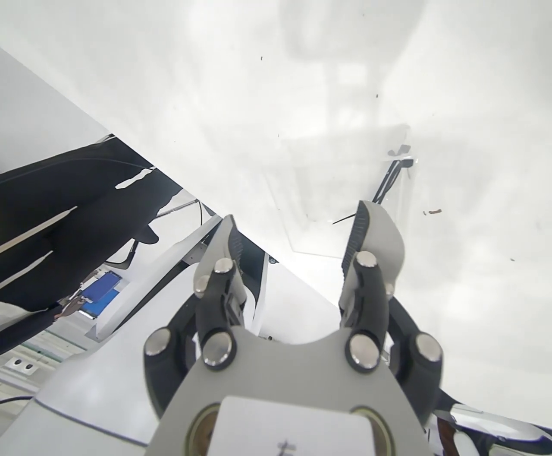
Query: Depth to point (352,57), please.
Result: I'd say 0.109 m.
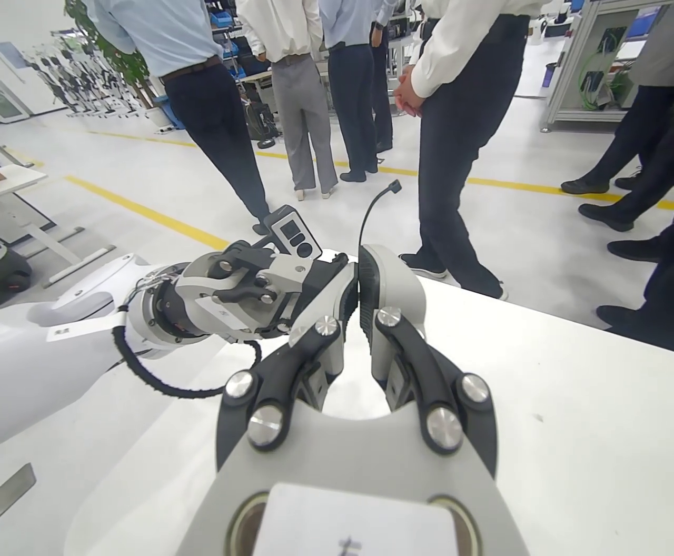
Query: Depth to point (572,56), please.
Result: I'd say 2.051 m.
